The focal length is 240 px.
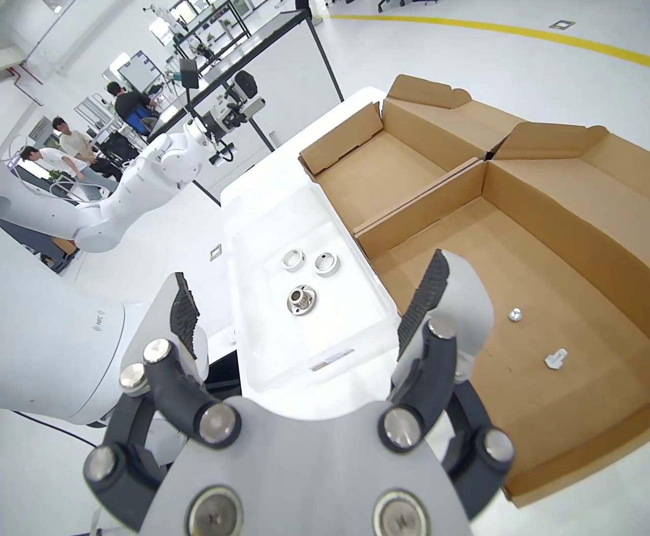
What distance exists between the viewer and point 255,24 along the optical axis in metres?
4.108

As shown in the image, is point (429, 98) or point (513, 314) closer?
point (513, 314)

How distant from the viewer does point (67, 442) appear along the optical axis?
1.769m

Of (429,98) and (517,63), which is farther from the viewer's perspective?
(517,63)

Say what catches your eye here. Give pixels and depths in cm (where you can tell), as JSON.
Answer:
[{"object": "hub", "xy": [300, 299], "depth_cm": 40.7}, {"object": "rings", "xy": [293, 258]}]

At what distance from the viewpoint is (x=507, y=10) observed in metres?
1.775

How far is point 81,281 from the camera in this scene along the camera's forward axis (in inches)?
123.53

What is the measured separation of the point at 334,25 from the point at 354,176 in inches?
179.56

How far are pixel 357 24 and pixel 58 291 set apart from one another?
4.397m

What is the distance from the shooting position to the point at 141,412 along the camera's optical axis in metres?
0.072

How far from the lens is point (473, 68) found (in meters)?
1.617

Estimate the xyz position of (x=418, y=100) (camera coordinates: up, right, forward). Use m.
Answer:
(0.377, 0.252, 0.560)

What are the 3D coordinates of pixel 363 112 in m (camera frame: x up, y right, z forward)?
(0.336, 0.115, 0.551)

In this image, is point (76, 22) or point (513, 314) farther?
point (76, 22)

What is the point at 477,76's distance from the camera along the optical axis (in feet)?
5.083

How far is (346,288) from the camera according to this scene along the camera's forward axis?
405mm

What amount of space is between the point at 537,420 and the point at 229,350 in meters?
0.855

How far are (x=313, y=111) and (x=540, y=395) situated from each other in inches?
44.50
